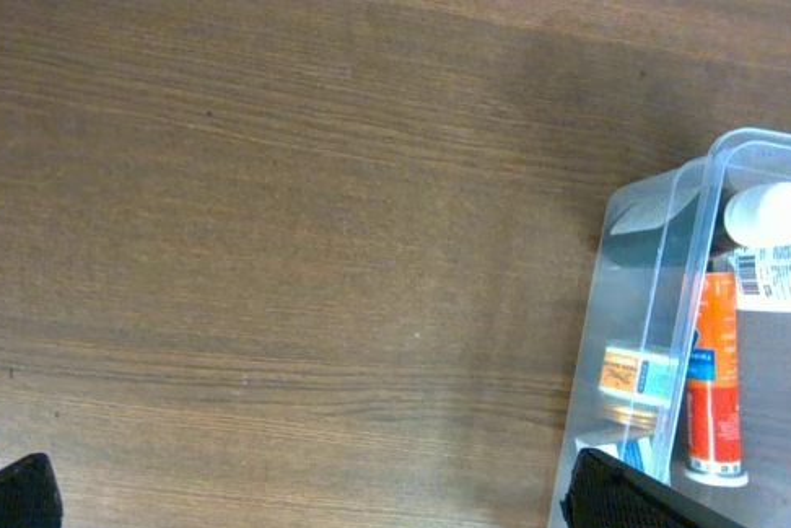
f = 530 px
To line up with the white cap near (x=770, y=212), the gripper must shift right.
